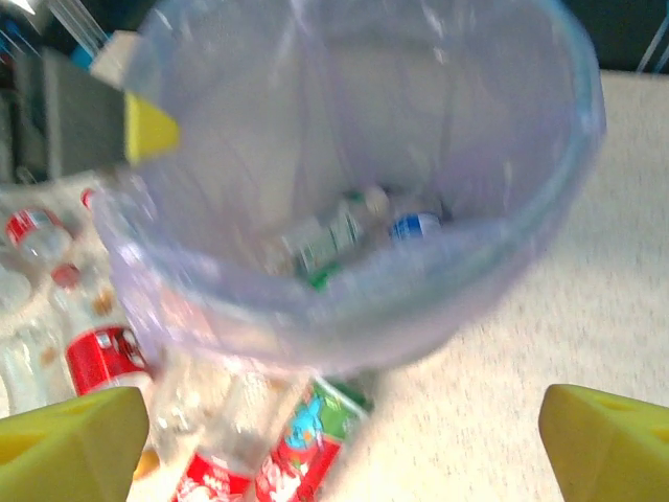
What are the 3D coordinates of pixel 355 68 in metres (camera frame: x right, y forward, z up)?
(0.017, 0.344, 0.157)

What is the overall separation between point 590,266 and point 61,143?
1.522 feet

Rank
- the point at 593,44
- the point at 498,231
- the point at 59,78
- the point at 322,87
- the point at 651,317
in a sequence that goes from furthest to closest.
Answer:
the point at 593,44, the point at 651,317, the point at 322,87, the point at 59,78, the point at 498,231

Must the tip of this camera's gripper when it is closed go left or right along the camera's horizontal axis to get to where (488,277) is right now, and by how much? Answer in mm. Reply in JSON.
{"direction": "right", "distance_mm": 59}

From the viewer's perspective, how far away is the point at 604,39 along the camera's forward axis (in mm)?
495

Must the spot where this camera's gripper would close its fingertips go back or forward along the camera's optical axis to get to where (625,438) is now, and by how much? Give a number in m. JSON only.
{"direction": "back", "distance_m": 0.026}

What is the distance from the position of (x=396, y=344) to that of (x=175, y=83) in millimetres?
231

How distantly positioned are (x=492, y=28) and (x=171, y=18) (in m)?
0.203

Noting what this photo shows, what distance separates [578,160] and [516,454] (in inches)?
11.79

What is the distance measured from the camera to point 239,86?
1.064ft

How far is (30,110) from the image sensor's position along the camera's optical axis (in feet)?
0.626

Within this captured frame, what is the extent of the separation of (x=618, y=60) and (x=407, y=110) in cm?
34.4

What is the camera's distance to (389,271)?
0.523ft

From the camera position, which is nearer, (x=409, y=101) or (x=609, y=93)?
(x=409, y=101)

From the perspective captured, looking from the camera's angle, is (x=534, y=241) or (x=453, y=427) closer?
(x=534, y=241)

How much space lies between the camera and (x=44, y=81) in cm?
18.6

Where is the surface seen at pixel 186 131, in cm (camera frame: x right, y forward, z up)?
(-10.9, 29.7, 9.0)

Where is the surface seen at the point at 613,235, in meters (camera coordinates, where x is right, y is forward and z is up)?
(0.296, 0.434, 0.021)

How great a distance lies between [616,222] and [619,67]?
228 mm

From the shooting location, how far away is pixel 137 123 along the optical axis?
0.210 m

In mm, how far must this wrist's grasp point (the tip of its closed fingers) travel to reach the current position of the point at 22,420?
61

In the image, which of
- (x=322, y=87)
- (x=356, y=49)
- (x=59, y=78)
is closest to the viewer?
(x=59, y=78)

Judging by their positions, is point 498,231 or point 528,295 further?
point 528,295

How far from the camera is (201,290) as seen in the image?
0.180m

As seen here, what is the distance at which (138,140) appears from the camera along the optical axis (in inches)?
8.37

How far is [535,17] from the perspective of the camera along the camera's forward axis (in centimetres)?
20.9

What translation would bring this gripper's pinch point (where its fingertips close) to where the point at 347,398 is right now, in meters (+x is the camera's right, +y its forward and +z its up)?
(0.008, 0.259, -0.089)
